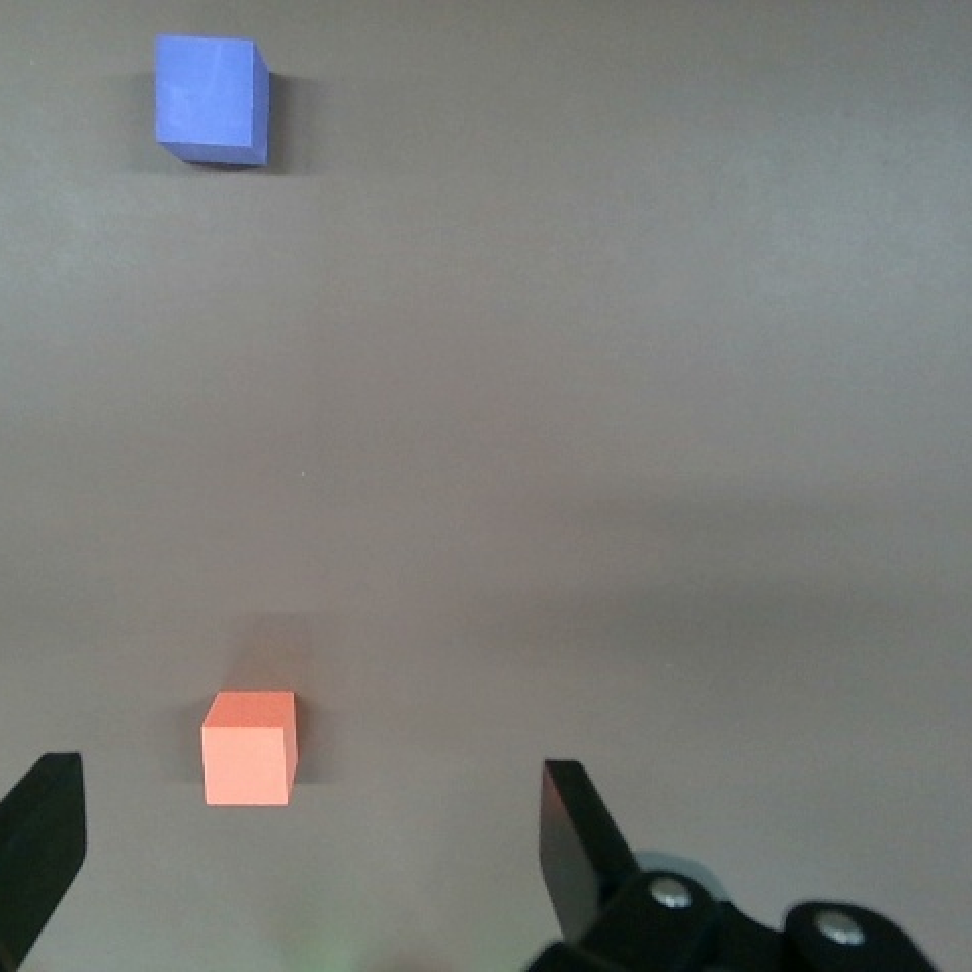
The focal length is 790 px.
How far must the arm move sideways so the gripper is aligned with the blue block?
8.2 centimetres left
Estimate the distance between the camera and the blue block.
46.7 centimetres
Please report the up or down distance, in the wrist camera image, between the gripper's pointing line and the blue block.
26.8 centimetres up
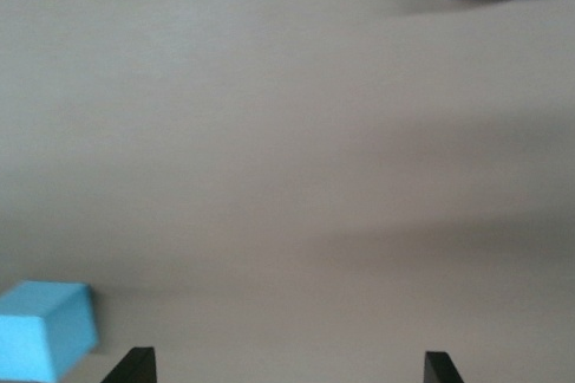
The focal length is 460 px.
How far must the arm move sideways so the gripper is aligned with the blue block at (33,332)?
21.9 centimetres left
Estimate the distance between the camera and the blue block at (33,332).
36.2 centimetres
